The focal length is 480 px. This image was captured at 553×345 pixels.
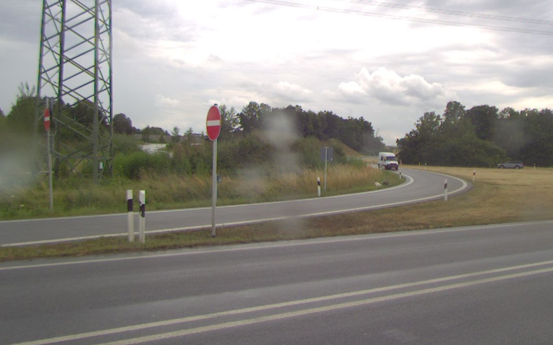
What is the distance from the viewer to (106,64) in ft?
87.0

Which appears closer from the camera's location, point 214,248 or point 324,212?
point 214,248

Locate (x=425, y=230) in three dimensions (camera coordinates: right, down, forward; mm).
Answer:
(3545, 1325, 11240)

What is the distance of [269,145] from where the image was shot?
119 feet

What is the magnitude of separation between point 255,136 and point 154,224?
26.6 metres

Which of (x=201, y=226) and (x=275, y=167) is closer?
(x=201, y=226)

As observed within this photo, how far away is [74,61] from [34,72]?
10.4ft

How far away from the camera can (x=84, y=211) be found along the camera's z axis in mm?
15558

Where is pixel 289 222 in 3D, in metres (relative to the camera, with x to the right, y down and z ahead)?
(0.36, 1.32, 13.27)

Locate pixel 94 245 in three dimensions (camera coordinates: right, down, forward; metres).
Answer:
(-3.20, 1.24, 8.72)

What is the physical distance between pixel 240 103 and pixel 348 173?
98.8 ft

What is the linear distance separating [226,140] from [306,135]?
17.9 metres

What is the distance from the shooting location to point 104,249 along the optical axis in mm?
8558

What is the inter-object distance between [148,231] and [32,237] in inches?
87.4

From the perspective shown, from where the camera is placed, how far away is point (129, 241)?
9.04m

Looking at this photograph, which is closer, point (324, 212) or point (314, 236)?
point (314, 236)

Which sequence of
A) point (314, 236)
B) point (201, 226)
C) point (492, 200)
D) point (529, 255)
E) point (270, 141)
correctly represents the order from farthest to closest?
point (270, 141), point (492, 200), point (201, 226), point (314, 236), point (529, 255)

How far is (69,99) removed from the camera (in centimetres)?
2647

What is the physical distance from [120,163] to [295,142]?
1658cm

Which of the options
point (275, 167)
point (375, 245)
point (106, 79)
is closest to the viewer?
point (375, 245)

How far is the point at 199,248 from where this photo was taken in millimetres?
8836

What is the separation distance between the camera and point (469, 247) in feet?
29.3

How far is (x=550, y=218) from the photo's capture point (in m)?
14.0
